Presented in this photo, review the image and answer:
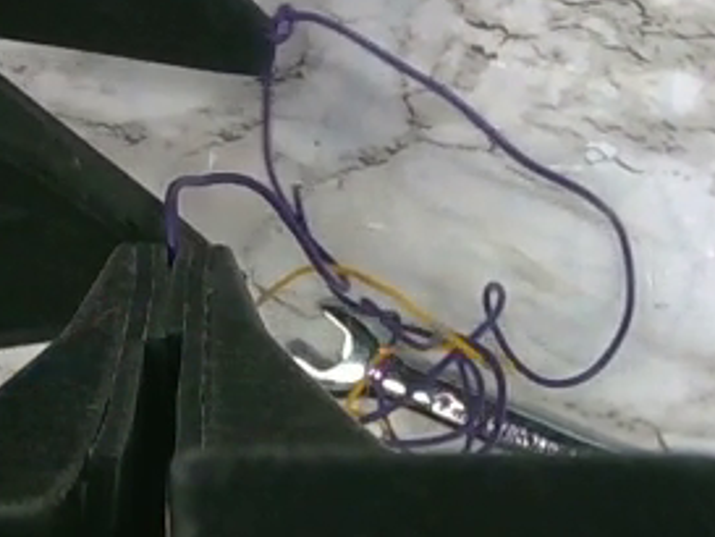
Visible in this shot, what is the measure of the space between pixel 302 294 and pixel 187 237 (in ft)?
0.419

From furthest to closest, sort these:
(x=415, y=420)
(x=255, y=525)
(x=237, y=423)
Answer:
(x=415, y=420) → (x=237, y=423) → (x=255, y=525)

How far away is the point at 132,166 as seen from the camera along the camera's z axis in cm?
29.1

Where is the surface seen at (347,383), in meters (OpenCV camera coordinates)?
(-0.003, 0.029, 0.274)

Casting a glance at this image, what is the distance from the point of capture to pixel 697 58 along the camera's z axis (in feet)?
0.814

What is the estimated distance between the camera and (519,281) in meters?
0.263

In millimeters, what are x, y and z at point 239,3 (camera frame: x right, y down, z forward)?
(-25, -55, 210)

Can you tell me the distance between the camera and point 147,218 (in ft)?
0.484

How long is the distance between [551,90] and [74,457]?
0.203 m

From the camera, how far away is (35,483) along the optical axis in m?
0.068

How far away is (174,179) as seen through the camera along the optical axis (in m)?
0.288

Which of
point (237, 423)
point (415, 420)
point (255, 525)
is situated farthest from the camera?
point (415, 420)

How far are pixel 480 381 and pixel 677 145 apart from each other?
0.074m

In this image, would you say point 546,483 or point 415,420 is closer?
point 546,483

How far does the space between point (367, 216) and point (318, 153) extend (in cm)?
2.2

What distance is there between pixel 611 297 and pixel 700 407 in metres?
0.031

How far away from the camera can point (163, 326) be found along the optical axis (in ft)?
0.354

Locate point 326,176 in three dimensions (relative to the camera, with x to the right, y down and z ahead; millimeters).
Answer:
(-9, -25, 275)

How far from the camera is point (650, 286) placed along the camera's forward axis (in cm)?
25.4

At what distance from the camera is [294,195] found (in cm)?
27.8

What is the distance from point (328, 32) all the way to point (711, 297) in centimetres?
11.4

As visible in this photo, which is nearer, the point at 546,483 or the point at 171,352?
the point at 546,483
